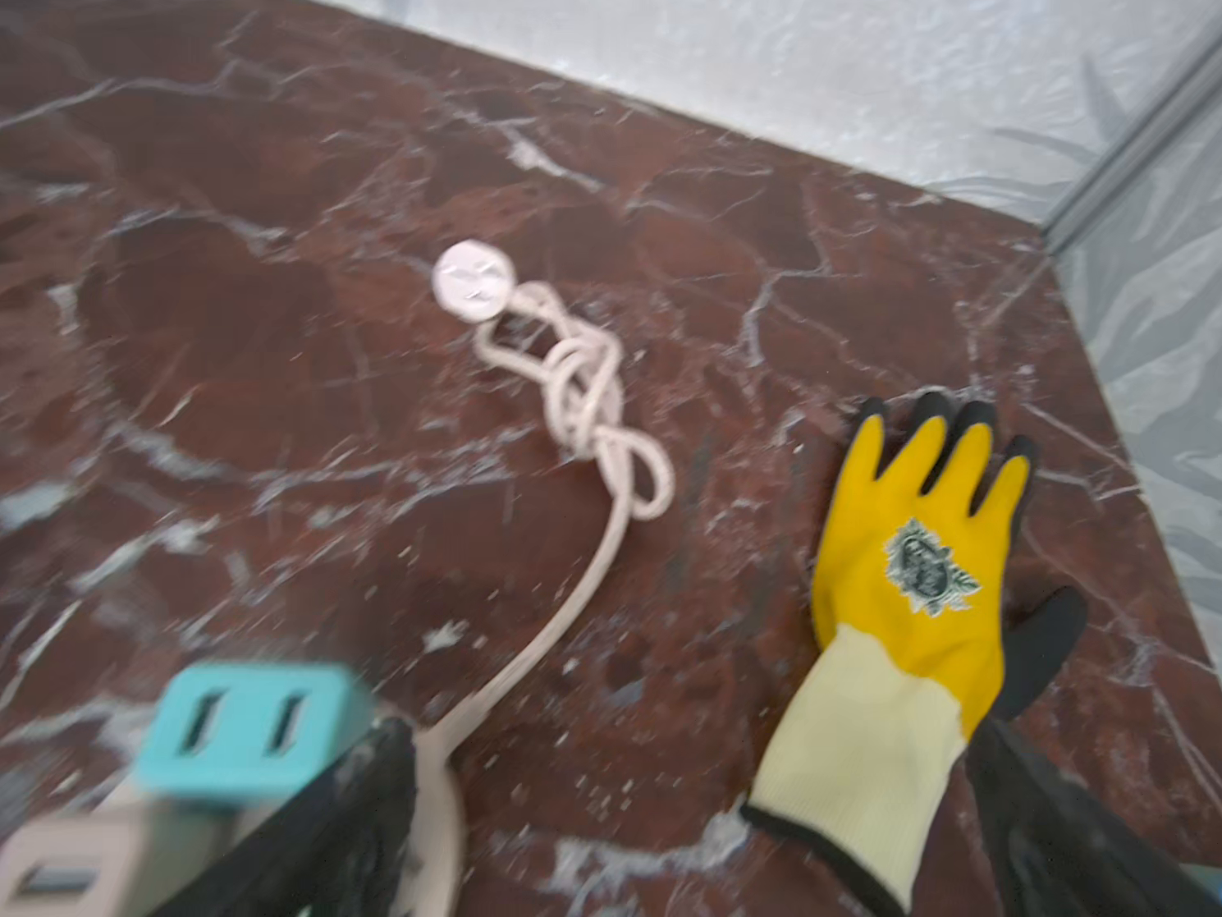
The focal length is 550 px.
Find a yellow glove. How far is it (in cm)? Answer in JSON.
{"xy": [889, 706], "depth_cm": 21.9}
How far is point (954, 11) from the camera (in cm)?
41.8
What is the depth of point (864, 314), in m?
0.384
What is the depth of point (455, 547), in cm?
23.9
